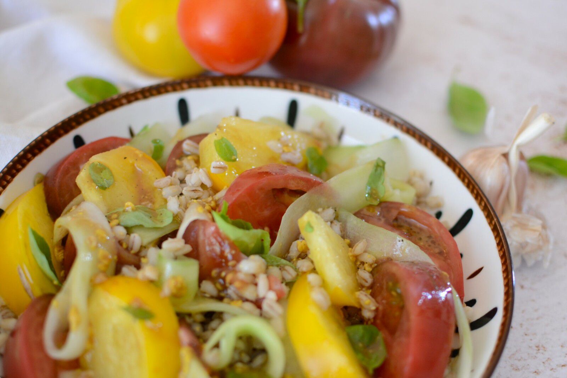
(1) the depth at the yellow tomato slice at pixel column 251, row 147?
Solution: roughly 304 mm
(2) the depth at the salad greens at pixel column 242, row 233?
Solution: roughly 259 mm
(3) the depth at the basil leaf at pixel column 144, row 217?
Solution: roughly 267 mm
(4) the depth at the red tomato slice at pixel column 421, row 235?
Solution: roughly 293 mm
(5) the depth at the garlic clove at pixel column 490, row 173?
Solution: roughly 329 mm
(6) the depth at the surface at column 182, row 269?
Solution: roughly 247 mm
